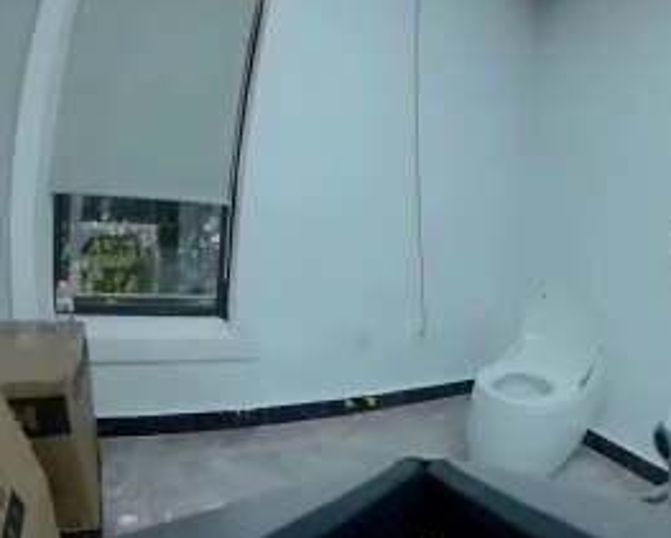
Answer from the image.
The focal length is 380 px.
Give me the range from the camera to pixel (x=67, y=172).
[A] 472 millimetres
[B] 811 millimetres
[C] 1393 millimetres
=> [C]
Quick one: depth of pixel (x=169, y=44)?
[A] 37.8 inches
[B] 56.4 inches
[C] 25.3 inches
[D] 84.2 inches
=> [B]
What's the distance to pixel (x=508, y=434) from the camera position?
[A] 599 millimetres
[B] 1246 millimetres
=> [B]
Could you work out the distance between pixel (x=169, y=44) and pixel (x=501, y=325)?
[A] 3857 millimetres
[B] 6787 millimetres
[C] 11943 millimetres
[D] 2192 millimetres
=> [D]
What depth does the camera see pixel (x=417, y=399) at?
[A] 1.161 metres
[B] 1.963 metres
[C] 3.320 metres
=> [B]
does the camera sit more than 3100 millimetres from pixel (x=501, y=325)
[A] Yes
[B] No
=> [B]
